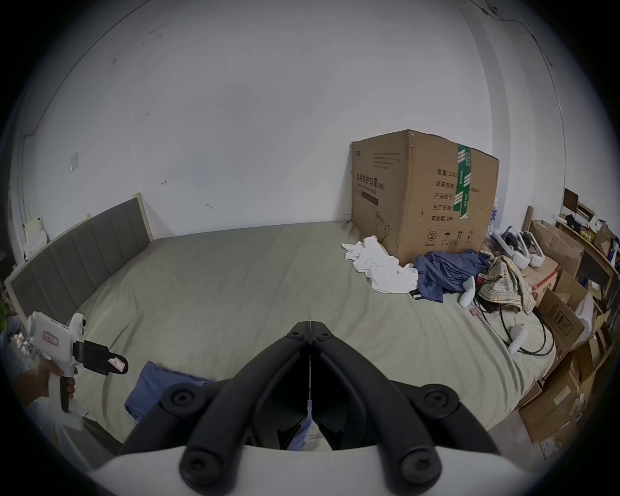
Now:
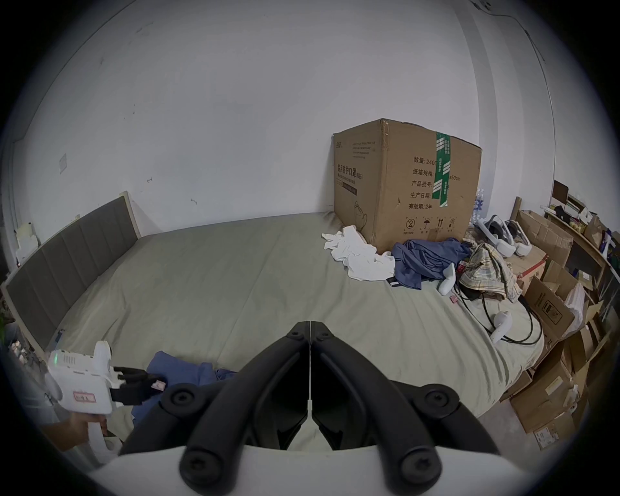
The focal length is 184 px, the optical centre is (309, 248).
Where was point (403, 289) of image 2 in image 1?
[425, 301]
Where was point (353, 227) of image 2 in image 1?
[374, 237]
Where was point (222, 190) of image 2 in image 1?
[239, 195]
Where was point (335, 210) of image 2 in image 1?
[352, 218]
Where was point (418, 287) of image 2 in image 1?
[440, 299]
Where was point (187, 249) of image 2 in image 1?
[203, 254]
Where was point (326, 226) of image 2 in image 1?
[345, 236]
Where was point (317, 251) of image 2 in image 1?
[338, 262]
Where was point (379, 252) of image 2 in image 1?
[401, 264]
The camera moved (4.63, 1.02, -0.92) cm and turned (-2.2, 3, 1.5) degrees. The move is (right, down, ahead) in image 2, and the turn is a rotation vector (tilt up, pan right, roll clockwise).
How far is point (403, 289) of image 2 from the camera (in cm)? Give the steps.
Same point in image 1: (425, 301)
Lens distortion: too large to triangulate
Depth by eye ≈ 51.1 cm
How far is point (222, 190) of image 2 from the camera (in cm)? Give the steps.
Same point in image 1: (239, 195)
Lens distortion: too large to triangulate
Depth by eye ≈ 104.0 cm
